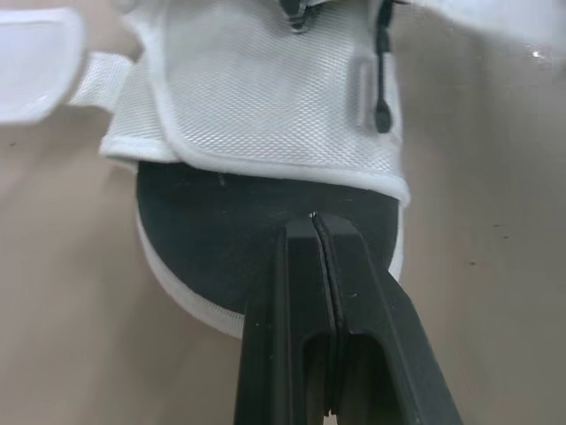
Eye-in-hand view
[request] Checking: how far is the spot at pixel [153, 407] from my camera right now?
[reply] 93 millimeters.
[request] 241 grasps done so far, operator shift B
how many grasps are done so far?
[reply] 241 grasps are done so far.
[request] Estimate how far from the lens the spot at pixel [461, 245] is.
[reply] 118 millimeters.
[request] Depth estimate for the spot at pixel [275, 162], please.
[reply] 95 millimeters.
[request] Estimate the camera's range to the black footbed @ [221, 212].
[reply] 99 millimeters.
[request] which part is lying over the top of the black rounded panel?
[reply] The white mesh piece with the pale edging lies over the top of the black panel.
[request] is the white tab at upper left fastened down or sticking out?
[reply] It's sticking out to the left, not fastened down.
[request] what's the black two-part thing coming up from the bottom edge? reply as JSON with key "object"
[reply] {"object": "gripper jaws"}
